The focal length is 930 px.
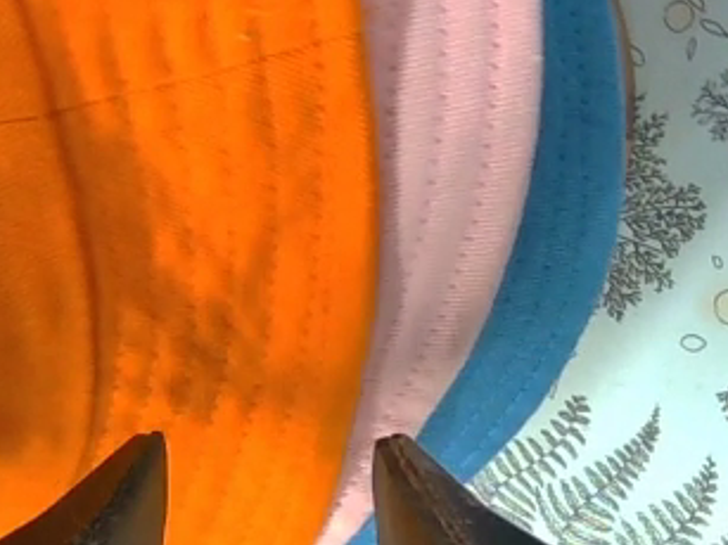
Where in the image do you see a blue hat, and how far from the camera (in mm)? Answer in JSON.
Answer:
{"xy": [572, 133], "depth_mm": 166}

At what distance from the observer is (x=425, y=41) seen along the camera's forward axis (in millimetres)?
145

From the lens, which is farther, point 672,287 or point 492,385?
point 672,287

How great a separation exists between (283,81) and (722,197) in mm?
138

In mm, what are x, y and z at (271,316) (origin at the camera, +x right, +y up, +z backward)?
(-15, -7, -152)

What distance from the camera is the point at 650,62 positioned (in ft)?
0.802

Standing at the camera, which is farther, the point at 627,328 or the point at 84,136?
the point at 627,328

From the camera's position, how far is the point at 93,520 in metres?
0.100

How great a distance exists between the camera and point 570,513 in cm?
27.5

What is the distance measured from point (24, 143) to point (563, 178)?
91mm

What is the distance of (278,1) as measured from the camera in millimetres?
135

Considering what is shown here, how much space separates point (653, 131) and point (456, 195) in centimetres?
11.1

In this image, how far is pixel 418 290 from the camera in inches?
6.22

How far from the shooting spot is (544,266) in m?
0.171

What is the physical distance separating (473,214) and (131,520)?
0.076 metres

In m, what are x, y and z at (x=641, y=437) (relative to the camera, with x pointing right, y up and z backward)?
(0.075, -0.045, -0.257)

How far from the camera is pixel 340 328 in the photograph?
15.4cm
